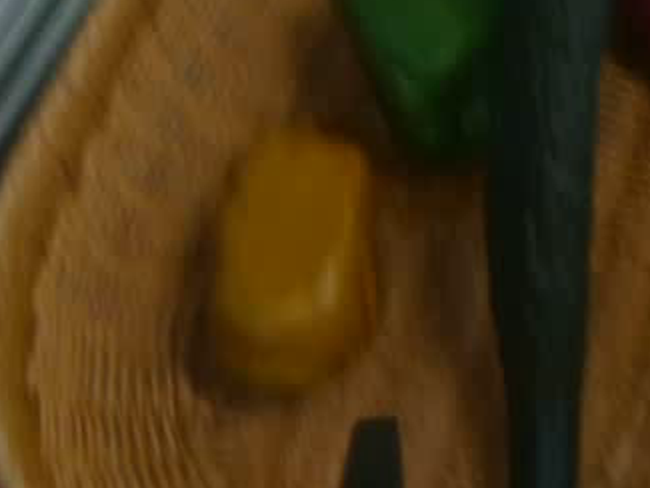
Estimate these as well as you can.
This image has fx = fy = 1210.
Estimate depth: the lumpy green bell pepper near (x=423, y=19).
0.408 m
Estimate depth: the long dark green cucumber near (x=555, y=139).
0.366 m
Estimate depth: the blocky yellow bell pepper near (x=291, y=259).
0.388 m
